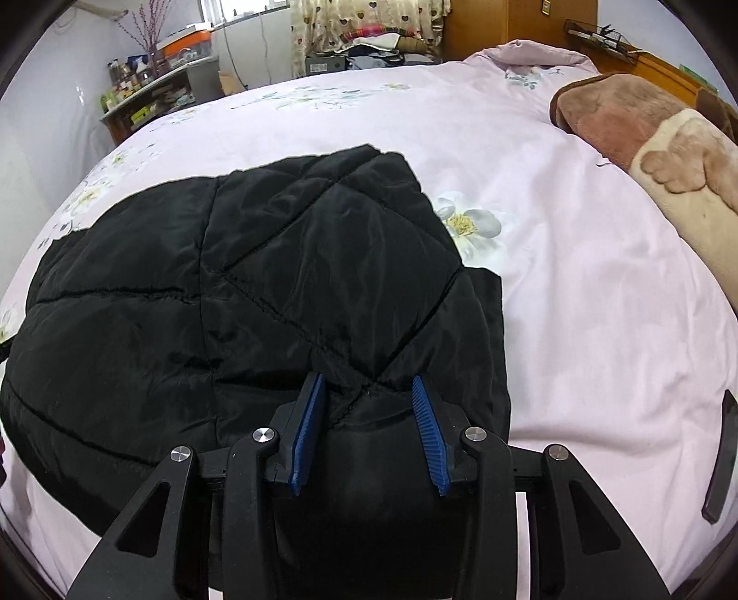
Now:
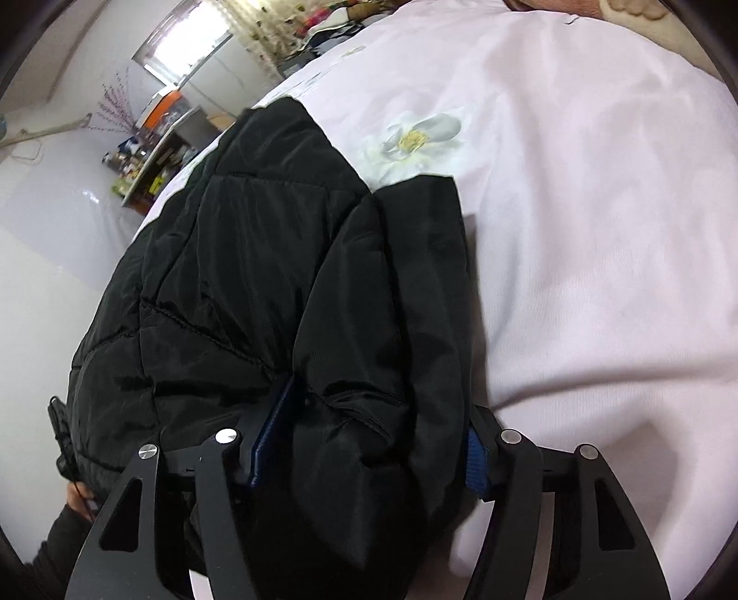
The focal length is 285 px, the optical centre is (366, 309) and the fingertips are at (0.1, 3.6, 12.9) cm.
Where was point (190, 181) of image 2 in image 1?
[284, 165]
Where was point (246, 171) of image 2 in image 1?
[378, 198]
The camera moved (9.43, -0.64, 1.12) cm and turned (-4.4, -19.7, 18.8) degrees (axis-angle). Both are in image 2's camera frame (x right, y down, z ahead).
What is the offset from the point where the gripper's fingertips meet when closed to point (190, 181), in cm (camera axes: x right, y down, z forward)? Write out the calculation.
Match in image 1: (284, 165)
Lens distortion: too large to triangulate
Depth by eye ≈ 14.0 cm
Right of the camera ≈ -11.1 cm
Down from the camera ≈ -8.1 cm
Offset = (right, down, depth) − fingertips = (-11.1, -8.1, 14.0) − (0.1, 3.6, 12.9) = (-11.2, -11.7, 1.1) cm
Between the fingers? no
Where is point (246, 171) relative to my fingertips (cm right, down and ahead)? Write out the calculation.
Match in image 1: (378, 198)
Lens distortion: too large to triangulate
Depth by eye ≈ 12.5 cm
Right of the camera ≈ -6.2 cm
Down from the camera ≈ -7.1 cm
Offset = (right, down, depth) − fingertips = (-6.2, -7.1, 12.5) − (0.1, 3.6, 12.9) = (-6.3, -10.7, -0.4) cm
Between the fingers? no
